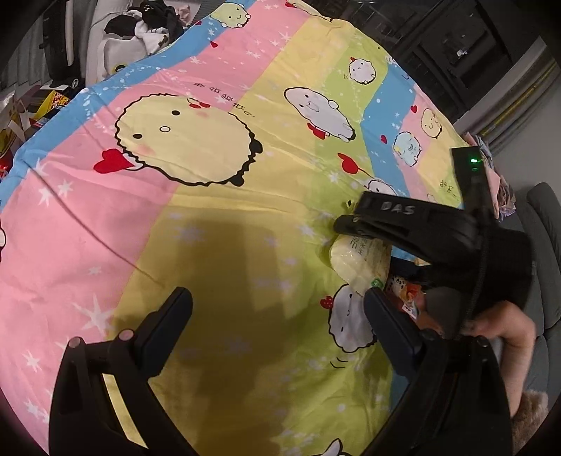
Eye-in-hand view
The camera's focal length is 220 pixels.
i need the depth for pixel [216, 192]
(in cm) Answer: 16.4 centimeters
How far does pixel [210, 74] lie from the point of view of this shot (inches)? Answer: 9.7 inches
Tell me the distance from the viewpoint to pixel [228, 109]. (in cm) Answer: 22.4 centimeters
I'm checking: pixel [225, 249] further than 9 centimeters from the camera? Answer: yes
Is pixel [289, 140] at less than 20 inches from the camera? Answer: yes
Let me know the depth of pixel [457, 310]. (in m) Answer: 0.087 meters
